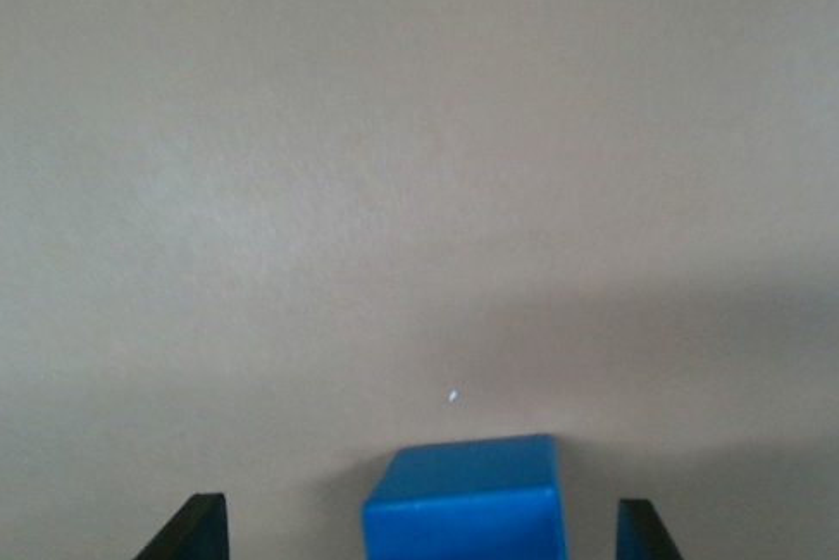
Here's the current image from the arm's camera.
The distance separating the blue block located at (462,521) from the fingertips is 0.008 metres.
